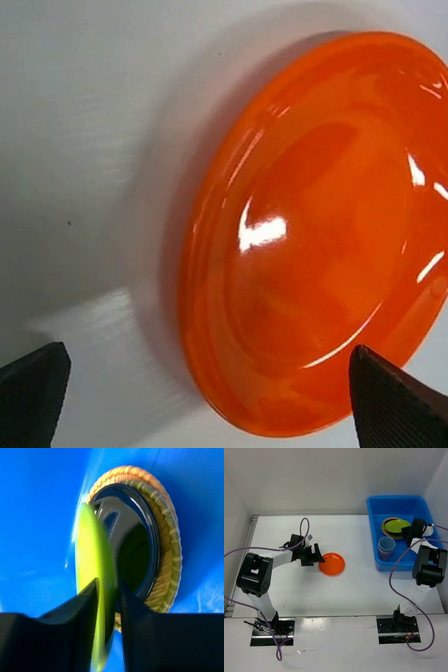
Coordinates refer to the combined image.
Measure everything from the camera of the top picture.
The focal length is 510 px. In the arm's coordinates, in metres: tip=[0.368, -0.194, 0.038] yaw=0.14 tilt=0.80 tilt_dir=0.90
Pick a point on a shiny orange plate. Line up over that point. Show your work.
Shiny orange plate: at (329, 227)
Going straight down, the gripper lands at: (162, 324)
Error right in the picture ≈ 0.068 m
Error up in the picture ≈ 0.025 m
Picture right, in the arm's axes = (cos(yaw), sin(yaw)) = (cos(0.14), sin(0.14)) = (0.990, 0.140)
Picture up, in the arm's axes = (-sin(yaw), cos(yaw)) = (-0.140, 0.990)
Move = error right × picture right + error up × picture up = 0.068 × (0.990, 0.140) + 0.025 × (-0.140, 0.990) = (0.064, 0.034) m
New position = tip + move = (0.368, -0.194) + (0.064, 0.034) = (0.432, -0.160) m
Distance to move = √(0.064² + 0.034²) = 0.072 m
Already lined up (within 0.02 m)? 0.072 ≥ 0.02, so no
